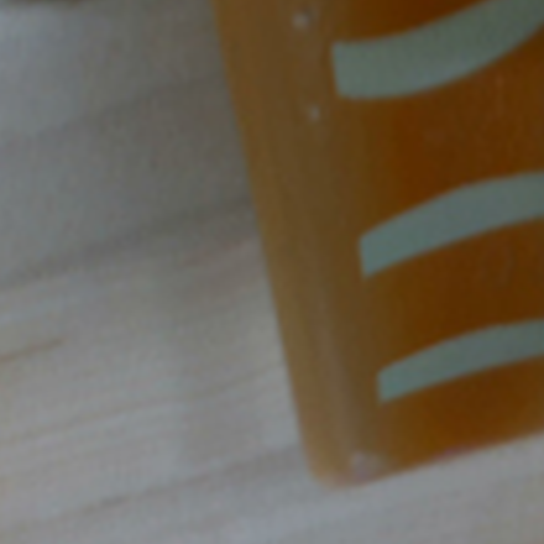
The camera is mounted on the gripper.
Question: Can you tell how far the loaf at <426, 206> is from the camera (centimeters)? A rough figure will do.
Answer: 7

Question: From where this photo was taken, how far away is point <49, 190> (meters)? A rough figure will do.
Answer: 0.10

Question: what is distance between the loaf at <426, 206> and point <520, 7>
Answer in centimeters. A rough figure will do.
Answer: 2

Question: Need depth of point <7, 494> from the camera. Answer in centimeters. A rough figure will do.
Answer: 13

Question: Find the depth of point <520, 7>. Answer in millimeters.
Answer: 66

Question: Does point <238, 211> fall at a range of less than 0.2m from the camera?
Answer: yes

